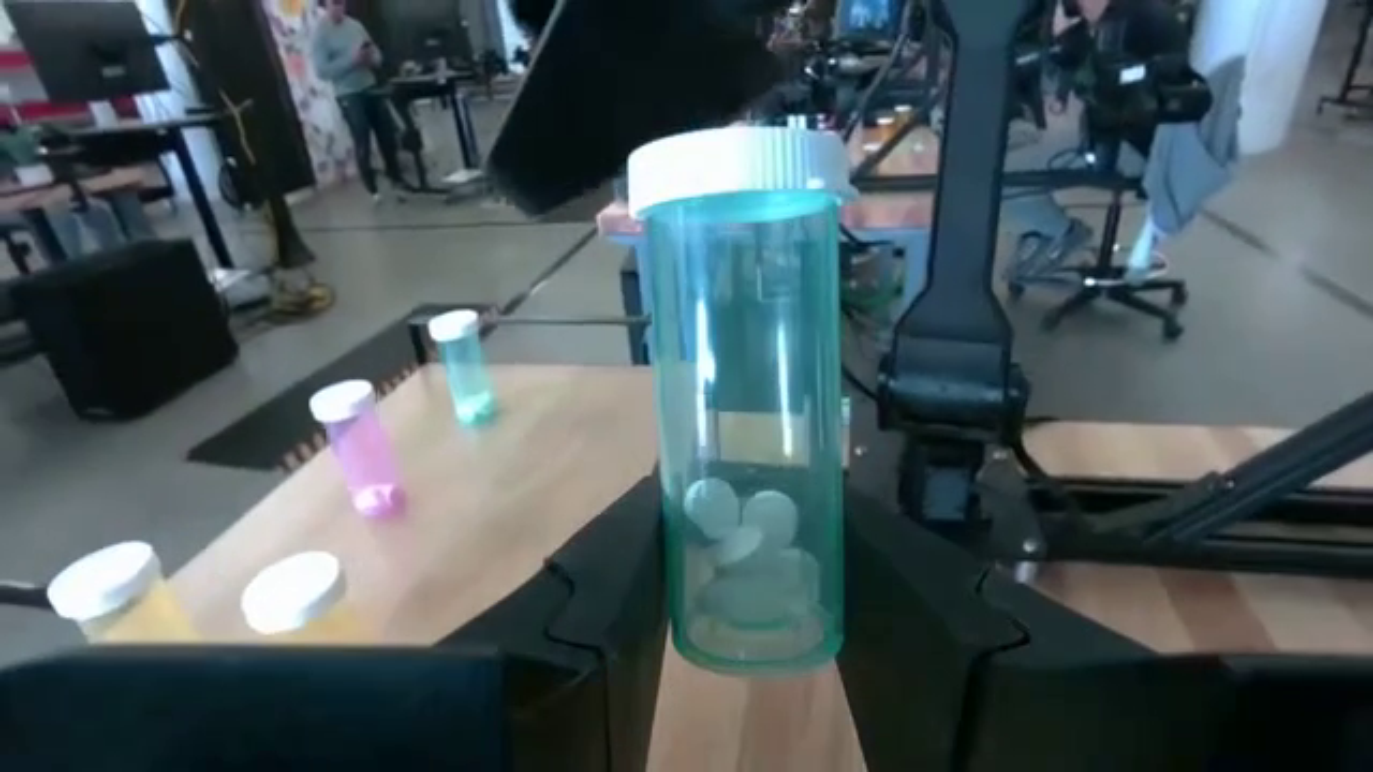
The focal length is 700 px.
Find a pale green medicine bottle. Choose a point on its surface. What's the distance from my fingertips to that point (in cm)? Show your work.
Where the fingertips would meet: at (755, 512), depth ≈ 11.0 cm
Pale green medicine bottle: at (747, 408), depth ≈ 8.7 cm
Forward = object depth - fingertip depth = 8.7 - 11.0 = -2.3 cm
Right of the fingertips ≈ -0.3 cm
Down from the fingertips ≈ -1.7 cm
Total distance = √(forward² + right² + down²) = √((-2.3)² + (-0.3)² + (-1.7)²) = 2.9 cm
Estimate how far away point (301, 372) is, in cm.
297.8
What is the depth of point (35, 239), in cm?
312.2
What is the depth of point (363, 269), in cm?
419.7
